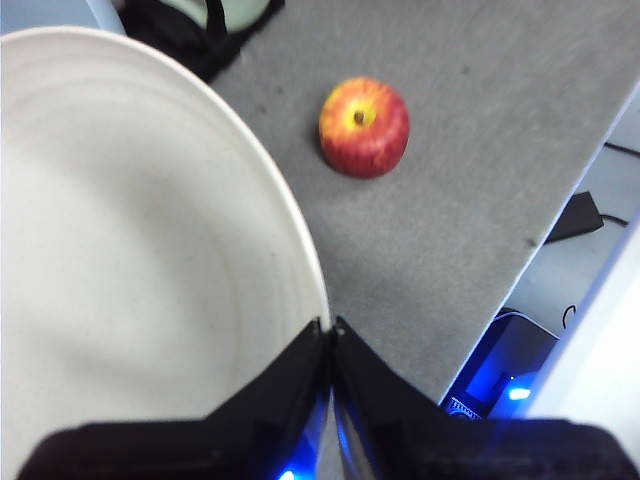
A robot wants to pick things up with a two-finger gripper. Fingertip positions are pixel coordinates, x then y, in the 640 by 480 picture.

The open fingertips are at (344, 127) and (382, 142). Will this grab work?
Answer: No

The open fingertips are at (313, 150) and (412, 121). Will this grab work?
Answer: Yes

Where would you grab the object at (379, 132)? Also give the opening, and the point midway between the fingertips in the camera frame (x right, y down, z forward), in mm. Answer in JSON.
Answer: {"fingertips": [[309, 137], [417, 132]], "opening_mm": 90, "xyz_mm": [30, -89, 382]}

